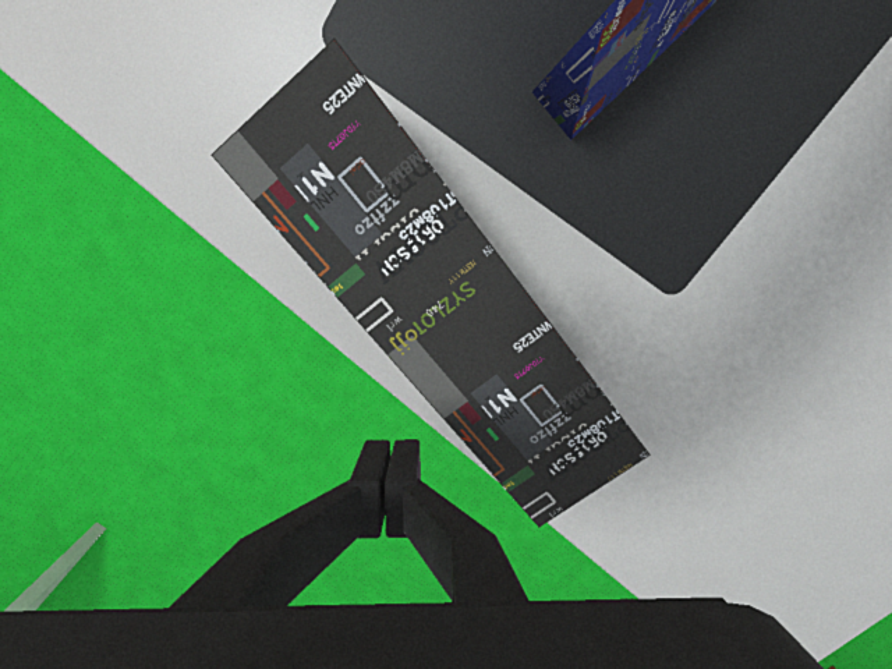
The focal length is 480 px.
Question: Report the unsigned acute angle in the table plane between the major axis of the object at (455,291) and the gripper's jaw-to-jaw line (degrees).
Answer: 52

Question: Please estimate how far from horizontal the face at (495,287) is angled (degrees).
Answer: 0

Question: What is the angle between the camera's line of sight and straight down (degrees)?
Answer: 17

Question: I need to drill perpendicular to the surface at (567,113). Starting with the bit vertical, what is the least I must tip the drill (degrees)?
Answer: 90

